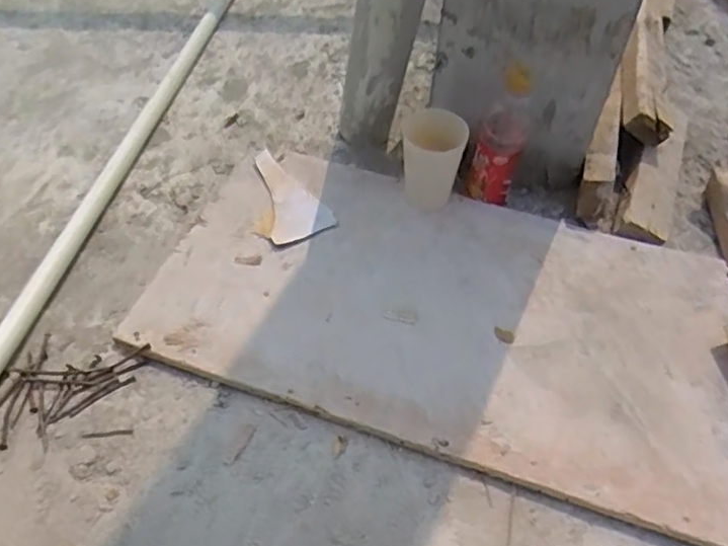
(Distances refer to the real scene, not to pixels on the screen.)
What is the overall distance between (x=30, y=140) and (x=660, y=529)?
0.88 metres

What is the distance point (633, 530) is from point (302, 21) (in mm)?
971

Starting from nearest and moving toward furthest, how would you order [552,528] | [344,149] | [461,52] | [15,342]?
1. [552,528]
2. [15,342]
3. [461,52]
4. [344,149]

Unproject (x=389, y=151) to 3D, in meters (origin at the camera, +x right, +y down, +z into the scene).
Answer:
(0.036, -0.172, 0.923)

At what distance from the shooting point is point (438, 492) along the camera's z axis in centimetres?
59.0

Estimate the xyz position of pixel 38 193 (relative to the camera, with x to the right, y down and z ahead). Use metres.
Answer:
(-0.410, -0.100, 0.814)

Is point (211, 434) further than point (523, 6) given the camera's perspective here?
No

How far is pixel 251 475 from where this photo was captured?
592 millimetres

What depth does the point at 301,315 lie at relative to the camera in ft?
2.27

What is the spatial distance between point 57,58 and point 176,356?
62.8 centimetres

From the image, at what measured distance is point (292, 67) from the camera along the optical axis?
105.7 centimetres

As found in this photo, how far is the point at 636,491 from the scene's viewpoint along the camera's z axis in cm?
58.2

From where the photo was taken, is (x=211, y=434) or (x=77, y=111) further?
(x=77, y=111)

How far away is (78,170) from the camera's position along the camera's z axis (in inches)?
33.35

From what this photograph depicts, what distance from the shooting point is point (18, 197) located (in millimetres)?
808

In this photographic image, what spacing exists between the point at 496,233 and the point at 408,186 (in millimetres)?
122

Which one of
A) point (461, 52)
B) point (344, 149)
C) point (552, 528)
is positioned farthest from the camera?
point (344, 149)

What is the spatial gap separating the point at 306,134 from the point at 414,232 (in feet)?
0.84

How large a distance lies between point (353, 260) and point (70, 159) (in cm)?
42.1

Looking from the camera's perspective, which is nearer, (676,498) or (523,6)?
(676,498)

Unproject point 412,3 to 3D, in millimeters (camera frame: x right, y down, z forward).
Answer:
(52, -291, 703)

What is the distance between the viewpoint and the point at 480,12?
72.3 cm

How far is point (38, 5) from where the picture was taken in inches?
45.15
